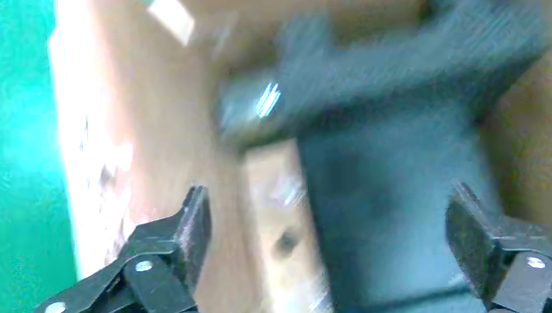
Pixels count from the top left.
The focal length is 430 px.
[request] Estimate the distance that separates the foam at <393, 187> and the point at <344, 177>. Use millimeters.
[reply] Taking depth into account, the foam at <393, 187> and the point at <344, 177> are 44 mm apart.
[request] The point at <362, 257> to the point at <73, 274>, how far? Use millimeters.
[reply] Straight-line distance, the point at <362, 257> to the point at <73, 274>: 269 mm.
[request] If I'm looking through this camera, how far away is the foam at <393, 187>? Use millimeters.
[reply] Seen from the camera, the foam at <393, 187> lies at a depth of 372 mm.
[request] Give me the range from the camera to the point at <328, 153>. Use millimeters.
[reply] The camera's distance to the point at <328, 153> comes out to 384 mm.
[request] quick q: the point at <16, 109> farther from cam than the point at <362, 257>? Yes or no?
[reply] yes
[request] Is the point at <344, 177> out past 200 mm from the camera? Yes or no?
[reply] yes
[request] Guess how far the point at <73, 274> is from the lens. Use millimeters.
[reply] In this image, the depth of the point at <73, 274> is roughly 401 mm.
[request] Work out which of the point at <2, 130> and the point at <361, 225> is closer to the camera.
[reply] Between the point at <2, 130> and the point at <361, 225>, the lens is nearest to the point at <361, 225>.
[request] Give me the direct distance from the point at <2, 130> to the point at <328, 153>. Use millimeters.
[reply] The distance separating the point at <2, 130> and the point at <328, 153> is roughly 318 mm.
